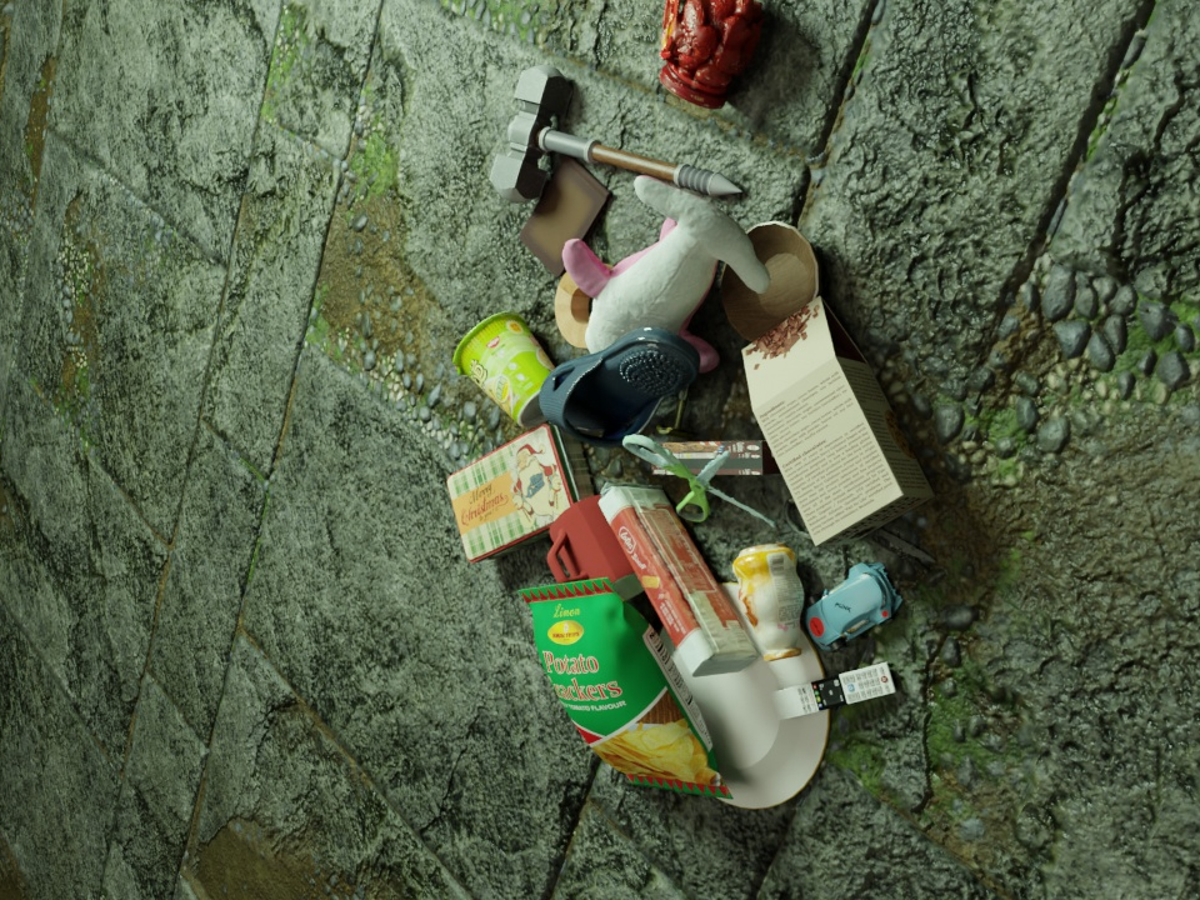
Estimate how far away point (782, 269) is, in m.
1.082
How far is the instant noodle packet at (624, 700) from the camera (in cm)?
117.1
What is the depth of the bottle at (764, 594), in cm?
109.3
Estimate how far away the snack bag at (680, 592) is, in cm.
114.7
